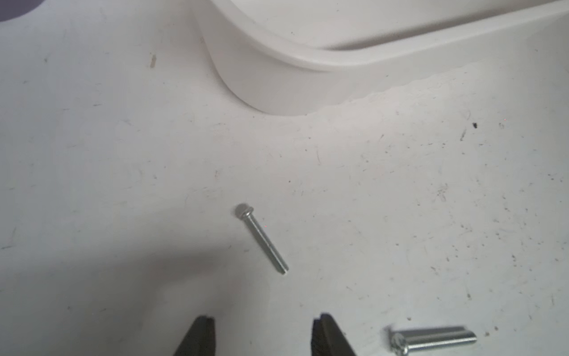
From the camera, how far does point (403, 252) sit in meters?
0.164

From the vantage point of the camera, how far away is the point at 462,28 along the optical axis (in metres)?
0.120

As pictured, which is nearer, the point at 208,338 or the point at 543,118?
the point at 208,338

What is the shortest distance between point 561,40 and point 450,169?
0.166 m

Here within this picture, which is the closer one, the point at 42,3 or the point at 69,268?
the point at 69,268

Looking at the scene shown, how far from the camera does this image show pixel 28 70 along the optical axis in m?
0.138

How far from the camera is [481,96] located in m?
0.208

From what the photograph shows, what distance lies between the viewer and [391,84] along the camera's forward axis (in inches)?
6.99

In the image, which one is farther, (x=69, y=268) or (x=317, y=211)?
(x=317, y=211)

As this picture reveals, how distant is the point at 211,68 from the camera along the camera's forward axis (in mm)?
162

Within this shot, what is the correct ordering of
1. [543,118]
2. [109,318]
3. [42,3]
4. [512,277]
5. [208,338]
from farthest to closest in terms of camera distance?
[543,118] → [512,277] → [42,3] → [109,318] → [208,338]

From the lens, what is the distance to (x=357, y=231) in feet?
0.527

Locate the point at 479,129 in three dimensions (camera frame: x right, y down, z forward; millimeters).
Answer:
(124, -30, 200)

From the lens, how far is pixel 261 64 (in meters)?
0.109

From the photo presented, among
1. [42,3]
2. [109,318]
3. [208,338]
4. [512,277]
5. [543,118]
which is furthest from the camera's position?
[543,118]

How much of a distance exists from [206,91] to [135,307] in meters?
0.102

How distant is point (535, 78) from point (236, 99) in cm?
21.9

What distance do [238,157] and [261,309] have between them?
68 millimetres

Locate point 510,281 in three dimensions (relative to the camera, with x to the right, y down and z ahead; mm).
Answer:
(121, 51, 176)

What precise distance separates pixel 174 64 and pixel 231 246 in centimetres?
9.6

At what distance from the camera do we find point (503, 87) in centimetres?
21.5

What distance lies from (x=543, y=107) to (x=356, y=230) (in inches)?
6.74

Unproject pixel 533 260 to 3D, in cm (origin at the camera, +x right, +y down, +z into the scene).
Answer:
(14.0, 4.2, 18.4)
